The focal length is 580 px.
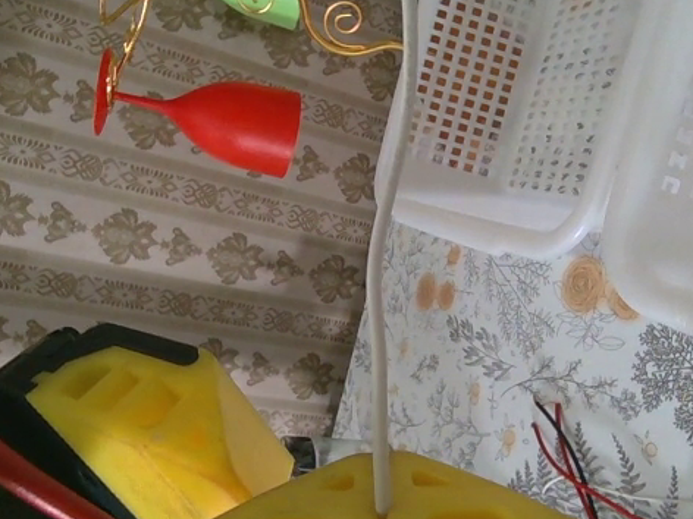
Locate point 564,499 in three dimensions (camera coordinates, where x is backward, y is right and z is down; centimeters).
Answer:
(-36.2, 14.2, 15.6)

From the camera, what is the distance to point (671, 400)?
305 millimetres

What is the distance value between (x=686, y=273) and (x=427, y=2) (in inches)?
13.14

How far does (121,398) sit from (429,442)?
0.44 metres

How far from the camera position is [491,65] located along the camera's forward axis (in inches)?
18.68

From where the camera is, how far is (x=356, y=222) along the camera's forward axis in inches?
31.09

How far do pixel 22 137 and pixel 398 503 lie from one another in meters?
0.70

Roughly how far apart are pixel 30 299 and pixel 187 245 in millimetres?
185

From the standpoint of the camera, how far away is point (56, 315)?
68.5 cm

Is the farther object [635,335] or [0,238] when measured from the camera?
[0,238]

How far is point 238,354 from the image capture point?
0.76m

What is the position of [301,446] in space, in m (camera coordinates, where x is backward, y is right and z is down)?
(-0.549, -0.042, 0.179)

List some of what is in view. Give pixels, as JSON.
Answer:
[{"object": "white cable", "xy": [386, 204]}]

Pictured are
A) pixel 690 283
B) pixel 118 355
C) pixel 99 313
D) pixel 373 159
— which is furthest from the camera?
pixel 373 159

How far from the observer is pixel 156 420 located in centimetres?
11.3

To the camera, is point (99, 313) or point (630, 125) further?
point (99, 313)

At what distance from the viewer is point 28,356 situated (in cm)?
14.3

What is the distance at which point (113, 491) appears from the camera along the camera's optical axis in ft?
0.43
